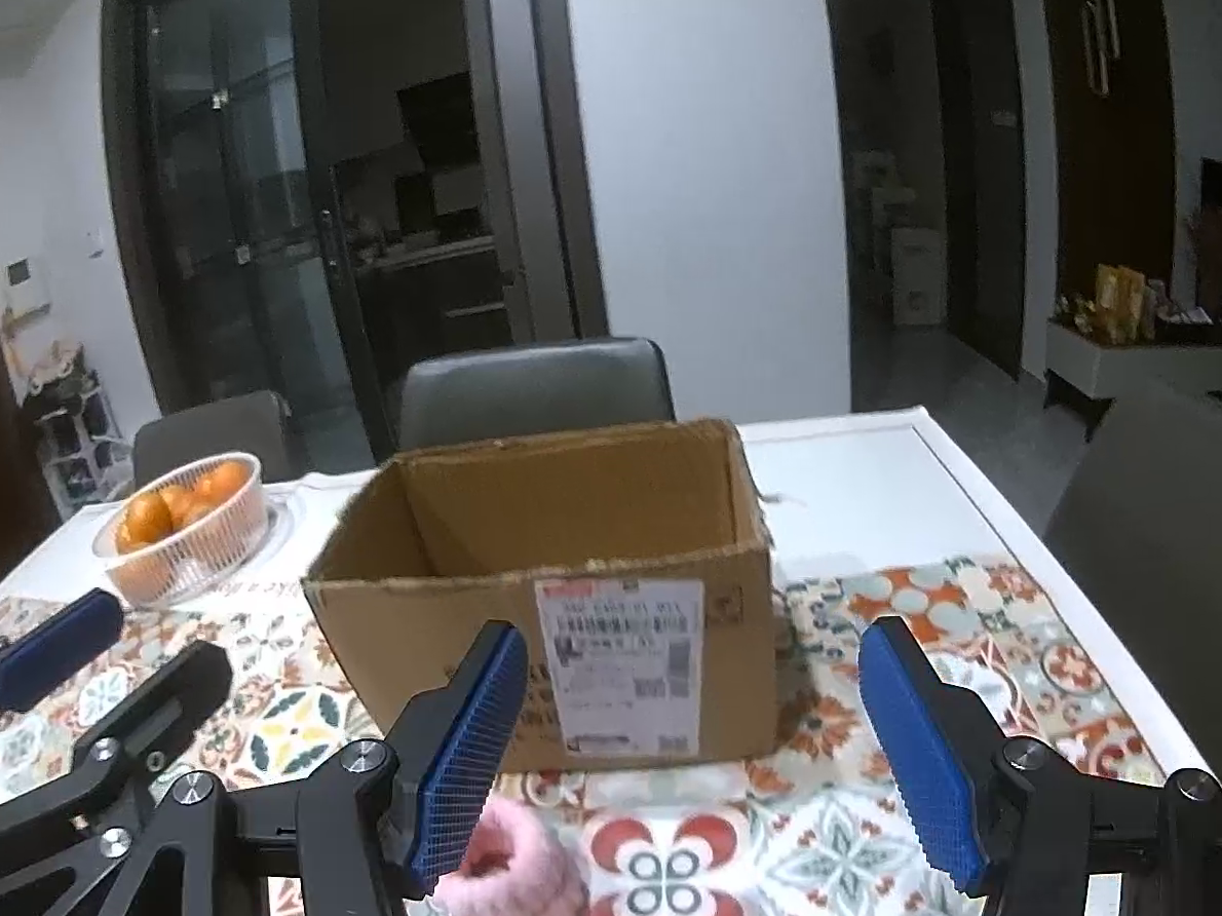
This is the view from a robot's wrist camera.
To grasp the white shipping label located at (621, 641), the gripper must open about 7 cm.
From where the picture was taken, the cardboard box located at (621, 530) is about 42 cm away.
